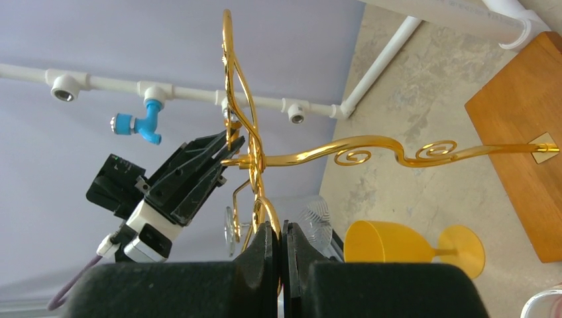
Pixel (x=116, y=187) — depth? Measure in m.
~0.385 m
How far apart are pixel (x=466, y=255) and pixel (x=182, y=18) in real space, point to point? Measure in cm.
~68.8 cm
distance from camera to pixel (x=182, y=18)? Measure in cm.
~62.1 cm
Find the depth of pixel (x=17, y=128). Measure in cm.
~62.2 cm
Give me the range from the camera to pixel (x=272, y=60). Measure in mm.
~699 mm
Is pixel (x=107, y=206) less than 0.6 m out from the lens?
Yep
